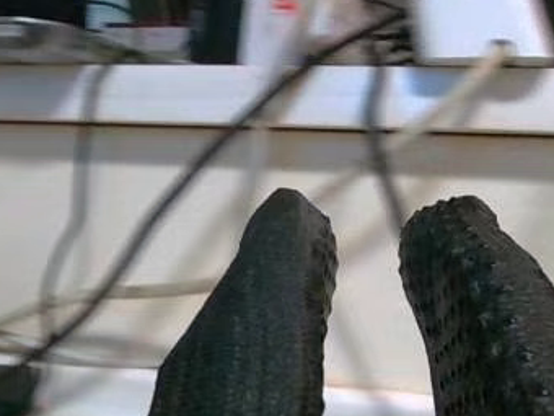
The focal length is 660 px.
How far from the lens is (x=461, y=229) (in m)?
0.084

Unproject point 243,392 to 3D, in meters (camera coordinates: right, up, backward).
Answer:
(-0.003, -0.017, -0.062)

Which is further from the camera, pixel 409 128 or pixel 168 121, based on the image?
pixel 168 121

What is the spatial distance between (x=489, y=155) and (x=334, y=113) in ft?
0.315

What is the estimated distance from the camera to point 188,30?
0.471 m

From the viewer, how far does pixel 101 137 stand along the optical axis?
44.7 cm

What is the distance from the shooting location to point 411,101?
1.175 ft

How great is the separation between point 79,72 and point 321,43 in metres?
0.156

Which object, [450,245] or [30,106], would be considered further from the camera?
[30,106]

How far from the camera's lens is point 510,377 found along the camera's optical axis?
62mm

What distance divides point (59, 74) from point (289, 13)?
6.06 inches

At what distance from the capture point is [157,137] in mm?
433

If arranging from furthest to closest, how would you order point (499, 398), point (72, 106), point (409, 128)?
point (72, 106) > point (409, 128) > point (499, 398)

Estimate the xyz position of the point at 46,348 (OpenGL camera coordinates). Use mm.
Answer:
(-132, -80, -393)

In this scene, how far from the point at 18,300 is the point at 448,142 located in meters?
0.311

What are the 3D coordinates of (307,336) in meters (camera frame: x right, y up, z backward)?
(0.003, -0.013, -0.069)

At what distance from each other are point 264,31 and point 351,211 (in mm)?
141

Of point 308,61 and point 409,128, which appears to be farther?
point 308,61

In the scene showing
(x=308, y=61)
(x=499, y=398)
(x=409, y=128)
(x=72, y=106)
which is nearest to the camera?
(x=499, y=398)

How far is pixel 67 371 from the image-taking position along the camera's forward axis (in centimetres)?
46.5

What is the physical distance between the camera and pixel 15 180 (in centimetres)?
47.0

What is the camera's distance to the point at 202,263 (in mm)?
433

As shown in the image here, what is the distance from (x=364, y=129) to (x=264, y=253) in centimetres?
30.3
